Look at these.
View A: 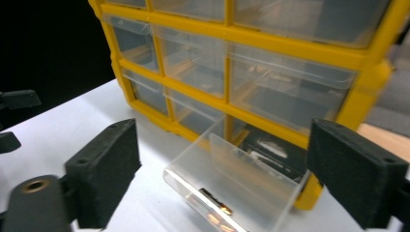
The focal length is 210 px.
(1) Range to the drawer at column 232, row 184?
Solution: 0.311 m
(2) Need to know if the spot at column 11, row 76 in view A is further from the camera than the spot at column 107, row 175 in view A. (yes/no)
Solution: yes
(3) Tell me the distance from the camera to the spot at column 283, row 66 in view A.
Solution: 0.182 m
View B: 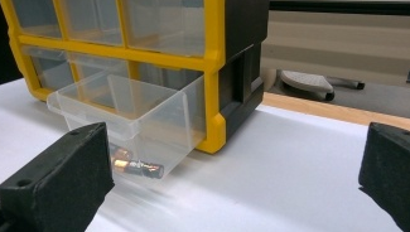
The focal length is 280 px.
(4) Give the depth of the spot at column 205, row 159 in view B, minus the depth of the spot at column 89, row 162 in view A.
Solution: 0.271 m
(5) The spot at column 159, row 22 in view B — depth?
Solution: 0.301 m
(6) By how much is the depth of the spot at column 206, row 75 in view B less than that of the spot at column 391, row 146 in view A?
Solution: 0.087 m
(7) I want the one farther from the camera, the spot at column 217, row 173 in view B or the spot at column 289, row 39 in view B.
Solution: the spot at column 289, row 39 in view B
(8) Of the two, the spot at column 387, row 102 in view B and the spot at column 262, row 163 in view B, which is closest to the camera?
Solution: the spot at column 262, row 163 in view B
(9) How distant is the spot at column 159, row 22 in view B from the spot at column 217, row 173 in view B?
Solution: 0.180 m
